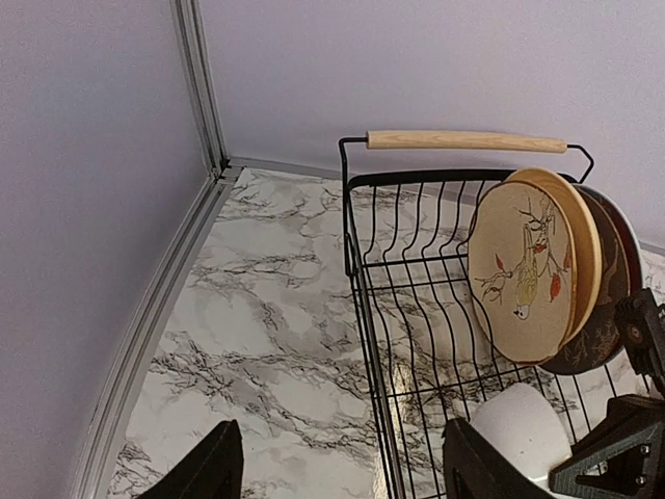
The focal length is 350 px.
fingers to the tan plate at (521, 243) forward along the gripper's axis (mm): 258
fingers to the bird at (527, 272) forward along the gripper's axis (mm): 239
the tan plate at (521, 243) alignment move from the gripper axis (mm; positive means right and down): 194, 41
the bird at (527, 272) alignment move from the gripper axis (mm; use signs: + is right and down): 198, 66
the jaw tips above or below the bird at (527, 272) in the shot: below
